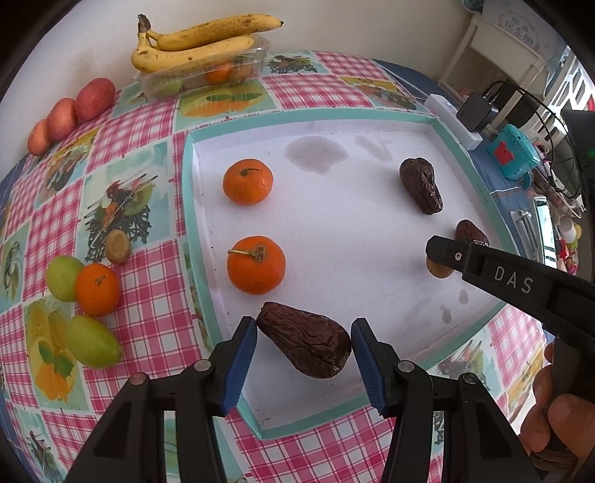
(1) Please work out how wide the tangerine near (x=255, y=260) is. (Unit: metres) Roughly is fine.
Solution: Around 0.03m.
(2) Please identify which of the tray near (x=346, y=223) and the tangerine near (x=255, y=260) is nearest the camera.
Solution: The tangerine.
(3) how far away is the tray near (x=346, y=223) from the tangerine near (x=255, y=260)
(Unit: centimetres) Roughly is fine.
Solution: Around 8cm.
